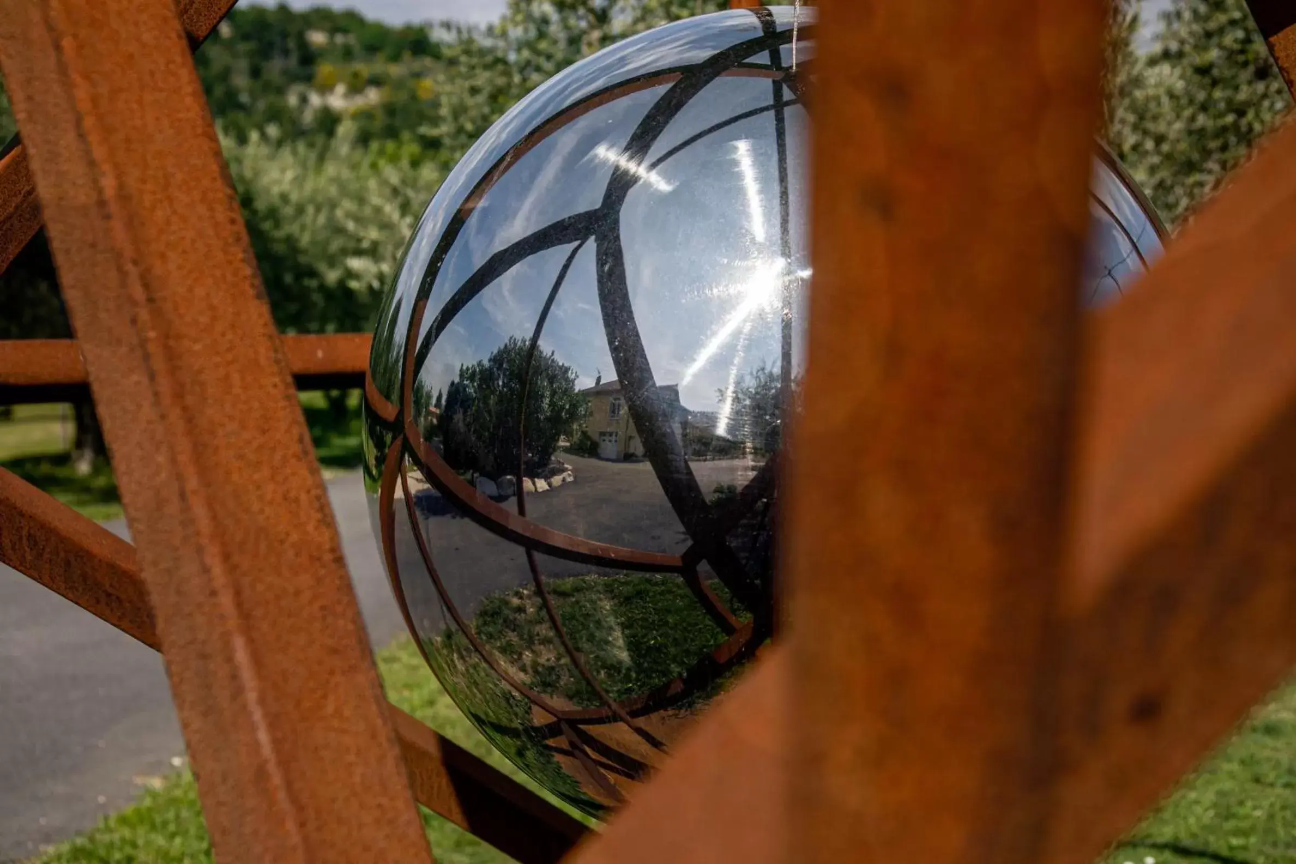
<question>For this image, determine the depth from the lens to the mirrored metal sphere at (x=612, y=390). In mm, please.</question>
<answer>1885 millimetres</answer>
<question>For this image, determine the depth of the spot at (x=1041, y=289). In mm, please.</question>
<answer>1029 millimetres</answer>
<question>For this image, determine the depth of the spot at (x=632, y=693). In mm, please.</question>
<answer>1963 millimetres</answer>
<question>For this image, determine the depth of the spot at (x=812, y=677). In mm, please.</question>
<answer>1069 millimetres</answer>
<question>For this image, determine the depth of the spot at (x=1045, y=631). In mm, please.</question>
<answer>1052 millimetres</answer>
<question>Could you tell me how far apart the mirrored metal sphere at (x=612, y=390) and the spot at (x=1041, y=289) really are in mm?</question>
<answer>889 millimetres</answer>
